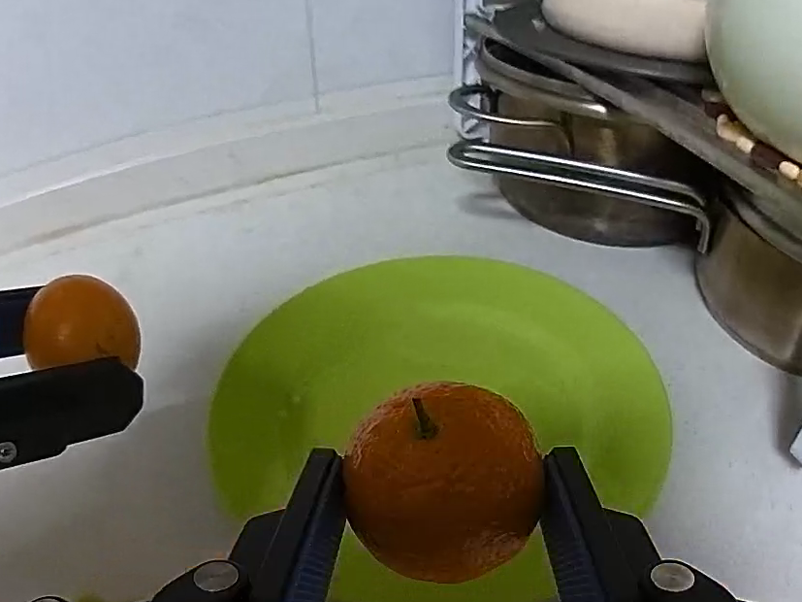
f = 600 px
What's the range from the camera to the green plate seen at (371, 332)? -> Depth: 33.4 centimeters.
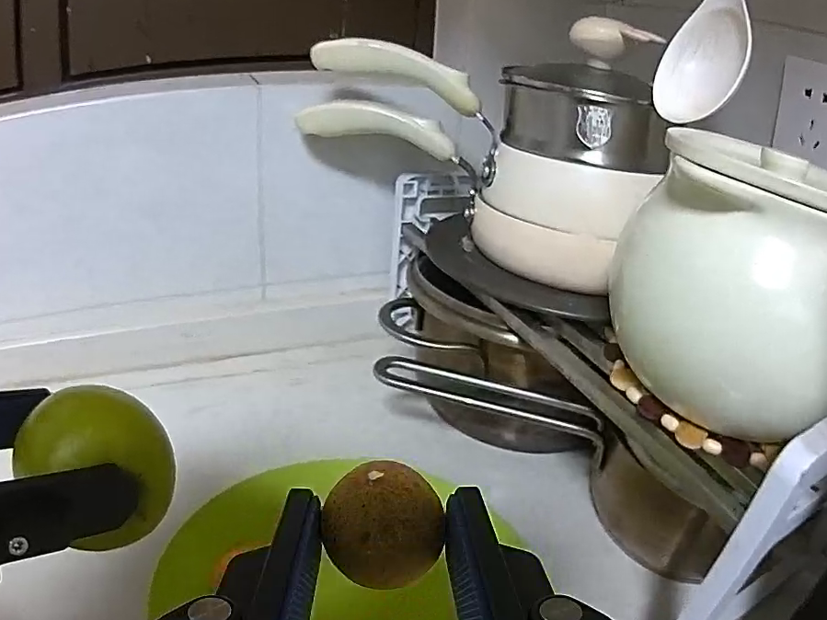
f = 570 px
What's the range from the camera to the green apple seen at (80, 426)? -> Depth: 13.4 centimeters.
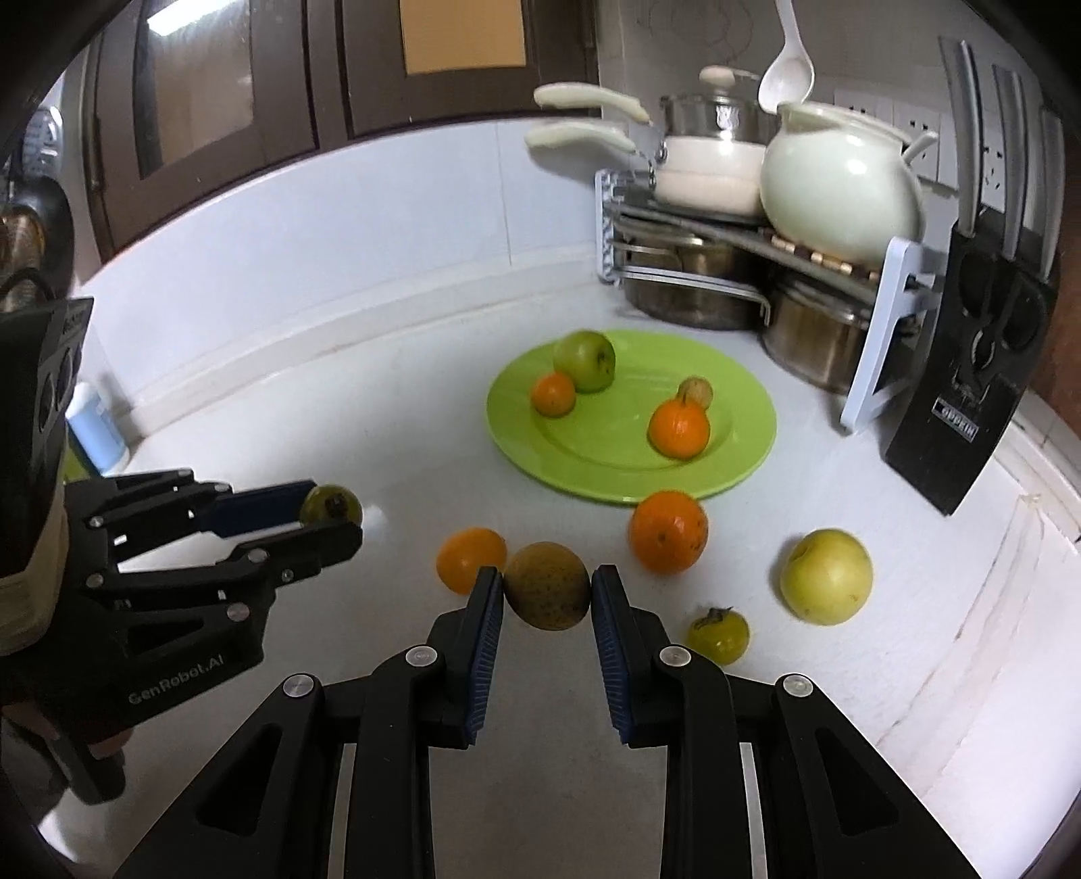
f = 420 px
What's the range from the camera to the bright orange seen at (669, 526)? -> Depth: 19.6 centimeters.
